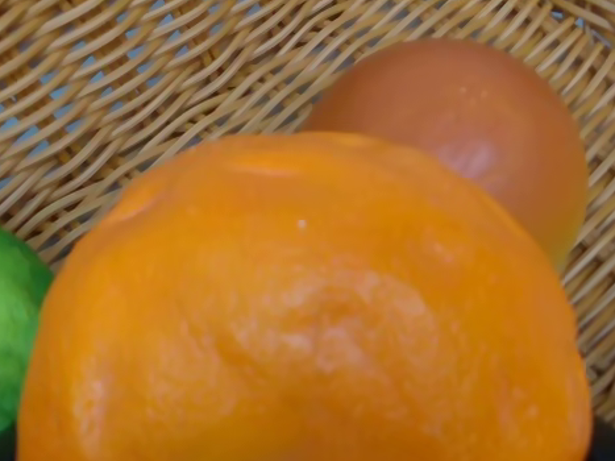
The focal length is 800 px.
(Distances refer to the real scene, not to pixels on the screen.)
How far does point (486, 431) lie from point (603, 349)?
5.90 inches

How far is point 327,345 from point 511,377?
2.0 centimetres

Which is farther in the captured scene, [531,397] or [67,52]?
[67,52]

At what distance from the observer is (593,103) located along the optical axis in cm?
25.3

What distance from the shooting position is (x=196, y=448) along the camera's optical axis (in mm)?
76

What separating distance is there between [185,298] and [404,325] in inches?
0.86

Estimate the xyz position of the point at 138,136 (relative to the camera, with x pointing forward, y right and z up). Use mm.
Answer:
(241, -51, 29)

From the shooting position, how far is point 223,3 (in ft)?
0.79

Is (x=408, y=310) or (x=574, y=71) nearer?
(x=408, y=310)

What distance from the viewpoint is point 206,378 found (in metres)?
0.08

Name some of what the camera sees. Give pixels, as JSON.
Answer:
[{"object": "red-orange peach-like fruit", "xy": [468, 137]}]

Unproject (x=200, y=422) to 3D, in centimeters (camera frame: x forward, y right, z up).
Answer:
(7.6, -1.0, -1.8)

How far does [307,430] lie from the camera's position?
0.08 m

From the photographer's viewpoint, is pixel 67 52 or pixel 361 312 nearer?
pixel 361 312

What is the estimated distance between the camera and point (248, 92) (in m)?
0.26

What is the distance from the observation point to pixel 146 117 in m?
0.24

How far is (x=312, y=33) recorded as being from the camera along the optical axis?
0.26m

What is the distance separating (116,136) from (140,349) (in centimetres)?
16.8
